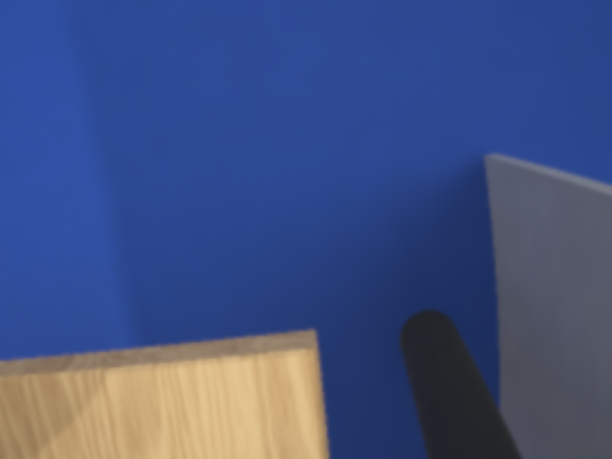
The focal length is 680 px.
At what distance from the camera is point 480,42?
938 mm

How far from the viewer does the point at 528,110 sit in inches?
37.44

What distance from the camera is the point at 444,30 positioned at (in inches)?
36.90

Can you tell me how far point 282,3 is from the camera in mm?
938

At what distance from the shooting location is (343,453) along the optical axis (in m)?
1.05

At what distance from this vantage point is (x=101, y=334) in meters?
1.03
